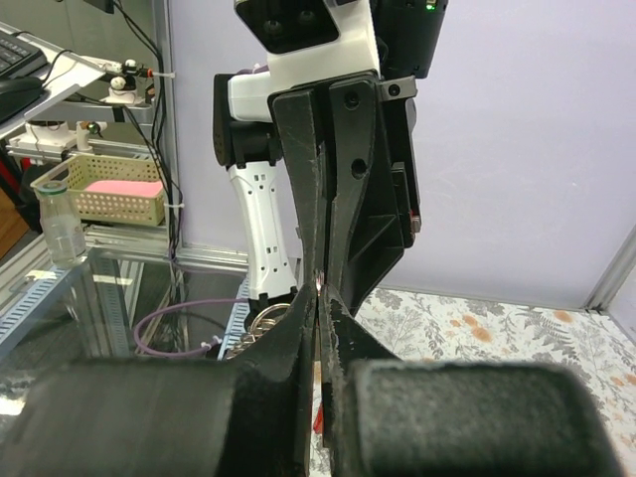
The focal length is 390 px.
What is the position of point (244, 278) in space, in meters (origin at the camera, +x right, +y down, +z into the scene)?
(-0.168, 0.079, 0.858)

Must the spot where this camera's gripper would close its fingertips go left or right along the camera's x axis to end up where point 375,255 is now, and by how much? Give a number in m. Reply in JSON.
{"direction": "right", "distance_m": 0.031}

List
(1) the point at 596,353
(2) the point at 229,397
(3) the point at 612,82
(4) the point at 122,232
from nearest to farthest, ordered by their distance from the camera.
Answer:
(2) the point at 229,397 < (3) the point at 612,82 < (1) the point at 596,353 < (4) the point at 122,232

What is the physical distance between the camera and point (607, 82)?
0.69 metres

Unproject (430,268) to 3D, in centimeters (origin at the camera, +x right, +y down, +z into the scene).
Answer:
(25.7, 6.1, 91.6)

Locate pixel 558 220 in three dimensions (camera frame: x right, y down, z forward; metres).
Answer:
(0.520, -0.050, 0.844)

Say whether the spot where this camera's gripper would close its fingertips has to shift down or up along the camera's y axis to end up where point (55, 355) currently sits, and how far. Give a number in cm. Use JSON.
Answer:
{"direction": "down", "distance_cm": 16.1}

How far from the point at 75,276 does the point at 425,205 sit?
0.73 meters

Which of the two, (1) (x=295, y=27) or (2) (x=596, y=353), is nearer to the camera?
(1) (x=295, y=27)

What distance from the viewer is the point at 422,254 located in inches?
35.28

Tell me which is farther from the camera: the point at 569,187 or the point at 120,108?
the point at 569,187

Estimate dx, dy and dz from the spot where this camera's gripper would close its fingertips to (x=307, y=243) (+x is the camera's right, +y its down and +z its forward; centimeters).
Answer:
(-0.6, -1.8, 3.9)

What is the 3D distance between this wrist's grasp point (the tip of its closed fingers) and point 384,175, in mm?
84

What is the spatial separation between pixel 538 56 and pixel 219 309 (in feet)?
2.42

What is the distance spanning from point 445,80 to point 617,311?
26.98 inches

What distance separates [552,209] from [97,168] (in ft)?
3.77

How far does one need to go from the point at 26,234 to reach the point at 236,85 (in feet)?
7.53

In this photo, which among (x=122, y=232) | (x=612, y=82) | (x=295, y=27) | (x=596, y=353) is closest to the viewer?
(x=295, y=27)

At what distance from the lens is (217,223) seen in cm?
86.3

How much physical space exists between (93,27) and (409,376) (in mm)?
2587

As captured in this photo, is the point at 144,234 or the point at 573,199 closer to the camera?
the point at 573,199

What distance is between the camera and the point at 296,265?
885mm

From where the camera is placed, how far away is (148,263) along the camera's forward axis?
850 millimetres

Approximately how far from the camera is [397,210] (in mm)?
215

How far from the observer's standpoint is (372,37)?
192 millimetres

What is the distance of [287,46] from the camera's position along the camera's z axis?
19.3 cm

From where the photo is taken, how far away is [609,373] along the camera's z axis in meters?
0.74
